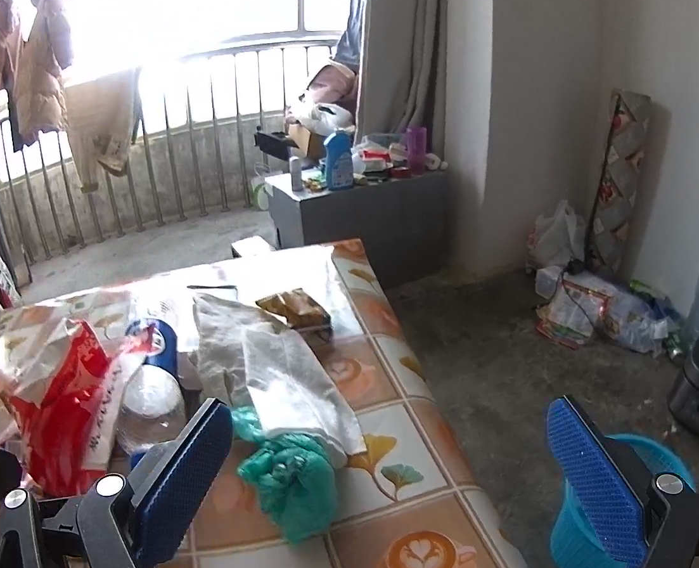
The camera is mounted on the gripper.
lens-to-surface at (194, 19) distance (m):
1.86
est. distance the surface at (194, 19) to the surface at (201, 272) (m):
2.19
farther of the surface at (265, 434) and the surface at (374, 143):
surface at (374, 143)
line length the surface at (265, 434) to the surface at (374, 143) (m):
1.33
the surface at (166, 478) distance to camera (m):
0.07
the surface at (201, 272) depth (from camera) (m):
0.58
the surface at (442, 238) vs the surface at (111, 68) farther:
surface at (111, 68)
